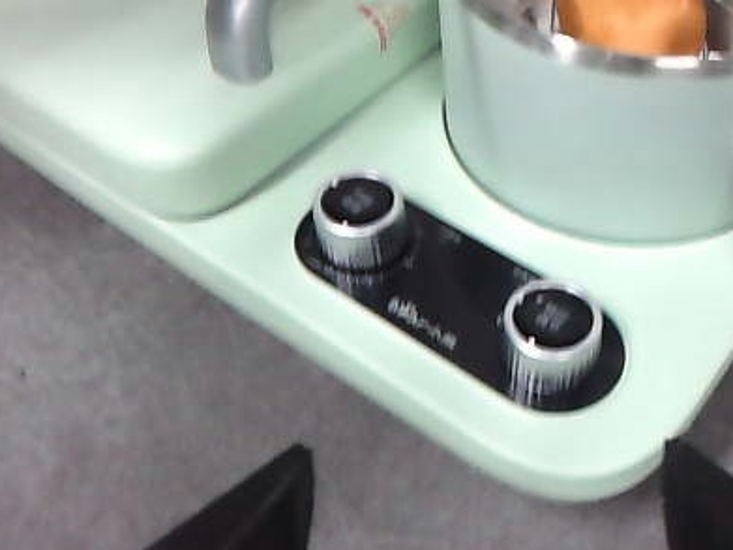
the knob at <550, 318> width, estimated:
3.2 cm
depth to the knob at <550, 318>:
27.7 cm
